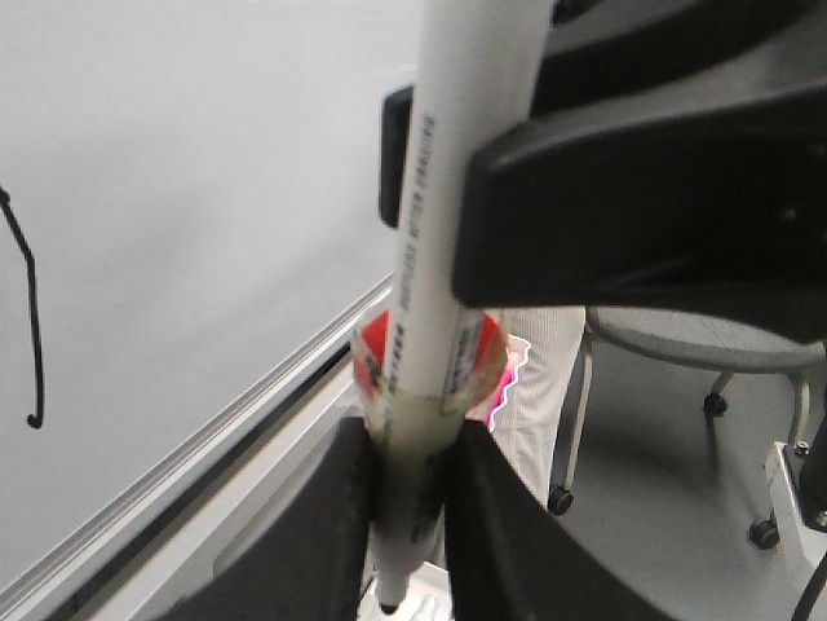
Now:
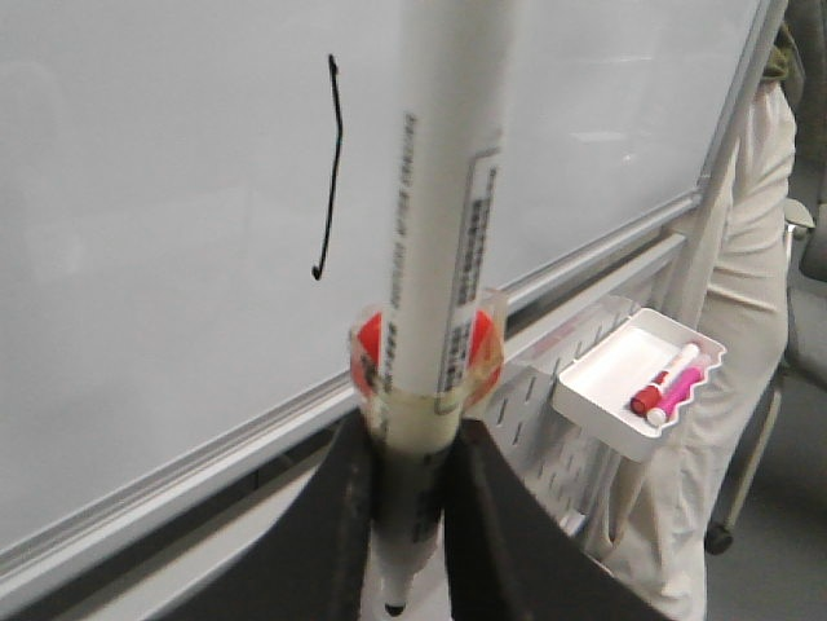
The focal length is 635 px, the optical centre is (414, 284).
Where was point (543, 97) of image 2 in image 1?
[300, 158]
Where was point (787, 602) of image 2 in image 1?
[626, 542]
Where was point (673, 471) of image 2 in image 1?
[511, 454]
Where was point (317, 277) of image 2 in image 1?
[36, 426]
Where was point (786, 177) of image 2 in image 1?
hidden
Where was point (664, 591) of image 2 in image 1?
hidden
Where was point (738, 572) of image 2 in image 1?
[581, 525]
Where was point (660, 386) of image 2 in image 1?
hidden
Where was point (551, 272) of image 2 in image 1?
[349, 319]
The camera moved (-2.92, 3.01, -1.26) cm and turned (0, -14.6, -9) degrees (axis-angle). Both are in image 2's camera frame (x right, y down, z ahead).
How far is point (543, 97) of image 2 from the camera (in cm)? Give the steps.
In image 1: (300, 158)
Lens distortion: small
Corrected for the turn = (300, 158) rotated by (0, 14.6, 9) degrees = (483, 156)
Parallax in x = 483 - 543 = -60 px
Pixels from centre = 483 - 414 = 69 px
Depth = (focal length × move right - pixels from centre × move ahead) / parallax = (635 × (-2.92) - 69 × (-1.26)) / (-60) = (-1854.2 - (-86.94)) / (-60) = -1767.26 / (-60) = 29.5 cm
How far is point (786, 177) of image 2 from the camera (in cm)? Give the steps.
In image 1: hidden, so can't triangulate
Depth by eye ≈ 87.2 cm
